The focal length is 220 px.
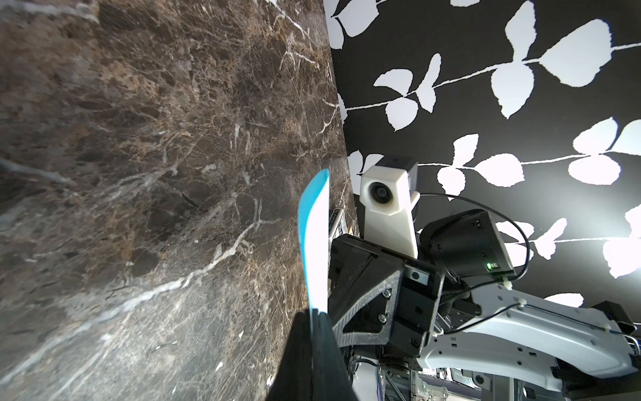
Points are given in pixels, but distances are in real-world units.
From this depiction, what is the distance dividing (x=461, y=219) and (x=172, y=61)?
0.932 ft

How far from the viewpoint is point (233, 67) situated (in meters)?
0.228

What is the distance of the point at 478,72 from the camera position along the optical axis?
50.1cm

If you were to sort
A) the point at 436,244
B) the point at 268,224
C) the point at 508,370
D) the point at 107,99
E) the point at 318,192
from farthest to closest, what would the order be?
the point at 508,370 > the point at 268,224 > the point at 436,244 > the point at 107,99 > the point at 318,192

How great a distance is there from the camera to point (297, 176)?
34.3 cm

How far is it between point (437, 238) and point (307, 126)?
0.842ft

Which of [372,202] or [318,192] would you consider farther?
[372,202]

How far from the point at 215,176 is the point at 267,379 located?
0.217m

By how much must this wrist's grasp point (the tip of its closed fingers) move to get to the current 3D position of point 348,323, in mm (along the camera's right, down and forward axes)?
(24, 37, 68)

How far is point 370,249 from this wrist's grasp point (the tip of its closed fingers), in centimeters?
9.9

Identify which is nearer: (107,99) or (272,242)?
(107,99)

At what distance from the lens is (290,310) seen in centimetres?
30.1

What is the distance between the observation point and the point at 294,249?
0.323m

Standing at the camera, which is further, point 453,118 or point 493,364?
point 453,118

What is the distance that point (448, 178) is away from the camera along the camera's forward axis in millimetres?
612

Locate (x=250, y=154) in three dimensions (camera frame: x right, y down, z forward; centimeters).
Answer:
(-7.0, -4.1, 24.4)

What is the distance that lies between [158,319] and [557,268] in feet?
2.903

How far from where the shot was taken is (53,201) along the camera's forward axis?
4.29 inches

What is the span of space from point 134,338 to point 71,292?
45 millimetres

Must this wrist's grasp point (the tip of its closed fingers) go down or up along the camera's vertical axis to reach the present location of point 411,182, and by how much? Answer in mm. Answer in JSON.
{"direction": "up", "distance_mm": 59}

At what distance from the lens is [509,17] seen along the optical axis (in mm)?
451

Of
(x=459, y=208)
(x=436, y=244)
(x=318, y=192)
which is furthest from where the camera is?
(x=459, y=208)

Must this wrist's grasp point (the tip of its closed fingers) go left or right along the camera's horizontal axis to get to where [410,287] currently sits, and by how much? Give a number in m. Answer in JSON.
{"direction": "right", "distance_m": 0.075}

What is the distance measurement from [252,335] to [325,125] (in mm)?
366

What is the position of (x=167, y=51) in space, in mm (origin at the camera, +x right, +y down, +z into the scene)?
(-109, -98, 165)

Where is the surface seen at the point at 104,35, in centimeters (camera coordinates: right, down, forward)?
(-12.3, -8.7, 13.1)

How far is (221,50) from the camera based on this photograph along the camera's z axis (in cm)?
21.4
